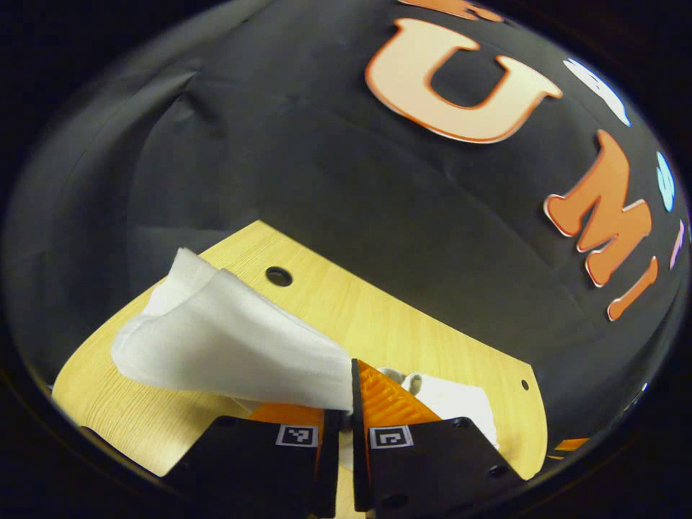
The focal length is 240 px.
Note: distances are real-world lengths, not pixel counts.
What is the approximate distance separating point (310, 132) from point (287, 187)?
143 mm

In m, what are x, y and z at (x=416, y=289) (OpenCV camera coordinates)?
(0.169, 0.081, 0.531)

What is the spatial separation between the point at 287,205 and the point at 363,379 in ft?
1.511

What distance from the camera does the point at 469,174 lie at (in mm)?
352

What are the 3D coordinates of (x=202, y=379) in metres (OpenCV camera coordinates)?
(-0.096, 0.091, 0.113)

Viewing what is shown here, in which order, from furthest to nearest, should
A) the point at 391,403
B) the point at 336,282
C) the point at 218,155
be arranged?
the point at 336,282 → the point at 218,155 → the point at 391,403

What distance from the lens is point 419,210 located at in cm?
42.2

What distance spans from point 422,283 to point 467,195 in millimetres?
250

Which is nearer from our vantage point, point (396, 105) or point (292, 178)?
point (396, 105)

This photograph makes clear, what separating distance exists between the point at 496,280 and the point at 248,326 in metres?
0.511

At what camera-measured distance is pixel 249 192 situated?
495 mm

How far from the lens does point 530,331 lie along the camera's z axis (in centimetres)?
49.5

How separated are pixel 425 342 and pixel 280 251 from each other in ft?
1.511

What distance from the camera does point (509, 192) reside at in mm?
341

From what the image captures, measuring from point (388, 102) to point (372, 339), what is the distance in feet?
1.789

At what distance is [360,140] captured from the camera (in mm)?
377

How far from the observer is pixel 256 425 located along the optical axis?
2.38 inches

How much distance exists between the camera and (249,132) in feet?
1.301

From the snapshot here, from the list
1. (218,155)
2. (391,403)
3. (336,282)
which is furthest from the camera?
(336,282)

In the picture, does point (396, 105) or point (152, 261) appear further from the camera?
point (152, 261)

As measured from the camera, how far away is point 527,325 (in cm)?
48.6

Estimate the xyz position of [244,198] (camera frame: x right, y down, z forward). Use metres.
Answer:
(-0.246, -0.169, 0.506)

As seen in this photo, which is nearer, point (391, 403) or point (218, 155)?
point (391, 403)
